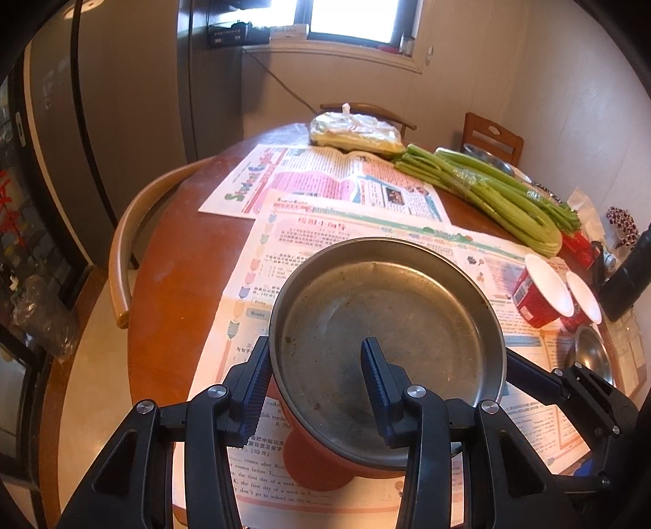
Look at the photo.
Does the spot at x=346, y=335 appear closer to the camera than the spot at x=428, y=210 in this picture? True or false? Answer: True.
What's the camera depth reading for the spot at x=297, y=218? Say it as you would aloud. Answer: Thirty-two centimetres.
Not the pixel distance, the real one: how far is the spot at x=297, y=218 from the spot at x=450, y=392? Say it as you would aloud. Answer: Twenty-six centimetres.
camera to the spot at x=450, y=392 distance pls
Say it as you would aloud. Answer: Twelve centimetres.
